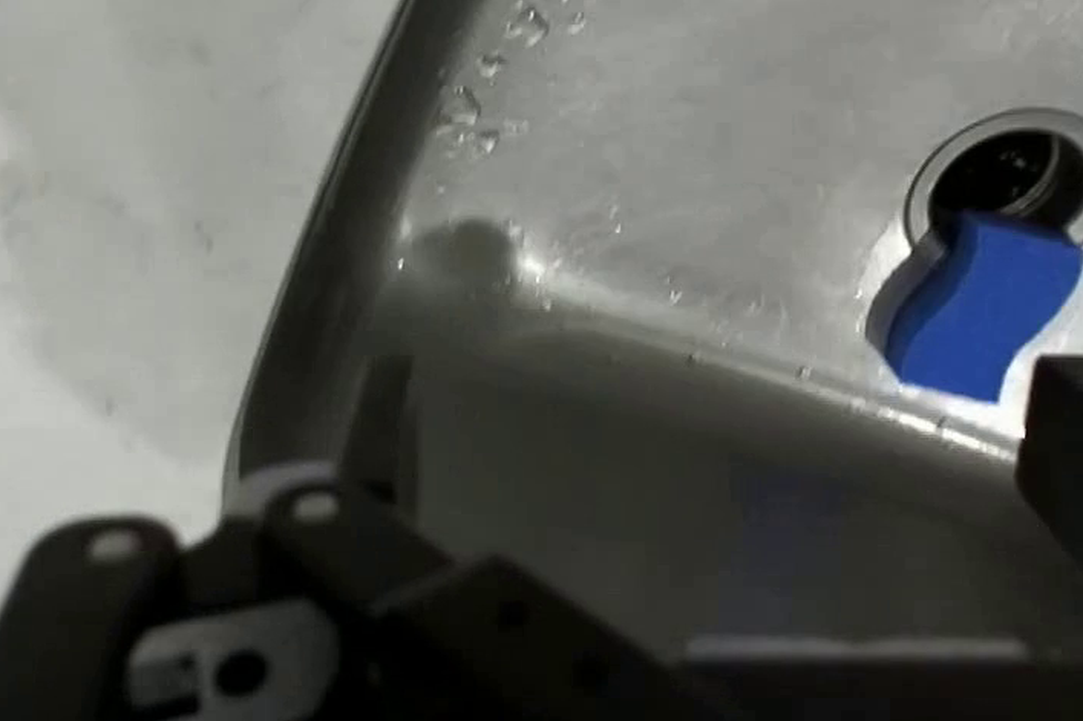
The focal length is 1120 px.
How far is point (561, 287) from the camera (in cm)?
65.7
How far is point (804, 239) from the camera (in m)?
0.657
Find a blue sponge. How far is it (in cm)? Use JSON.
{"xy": [991, 294], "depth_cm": 66.4}
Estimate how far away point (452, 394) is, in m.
0.610
